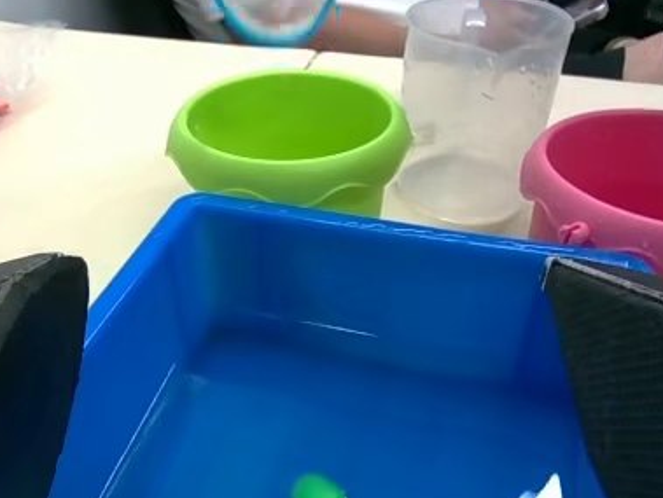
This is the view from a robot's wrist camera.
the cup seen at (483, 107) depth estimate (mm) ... 393
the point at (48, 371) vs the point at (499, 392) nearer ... point at (48, 371)
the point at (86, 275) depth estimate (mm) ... 91
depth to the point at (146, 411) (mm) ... 277
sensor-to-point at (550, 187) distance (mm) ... 293
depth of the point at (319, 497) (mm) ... 238
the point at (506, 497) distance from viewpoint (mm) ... 248
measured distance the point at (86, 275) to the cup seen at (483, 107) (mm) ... 334
